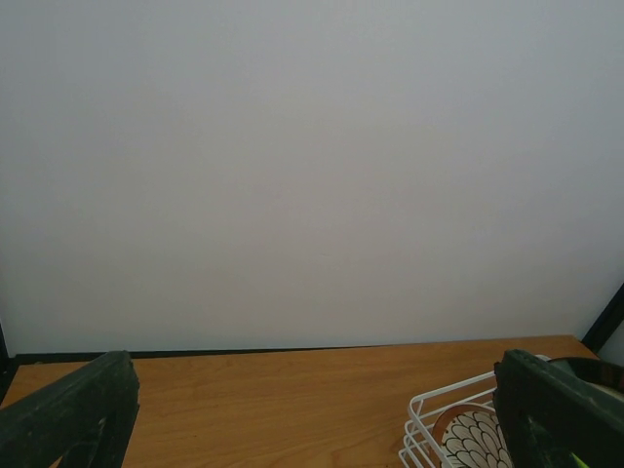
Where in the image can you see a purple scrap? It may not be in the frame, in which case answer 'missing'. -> missing
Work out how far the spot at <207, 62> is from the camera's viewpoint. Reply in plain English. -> About 43.6 centimetres.
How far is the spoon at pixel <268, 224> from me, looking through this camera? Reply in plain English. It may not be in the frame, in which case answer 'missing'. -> missing
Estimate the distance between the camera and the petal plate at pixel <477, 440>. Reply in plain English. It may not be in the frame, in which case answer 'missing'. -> Somewhere near 44.4 centimetres.
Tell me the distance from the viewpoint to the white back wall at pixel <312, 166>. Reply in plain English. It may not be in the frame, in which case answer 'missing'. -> It's 52.9 centimetres away.
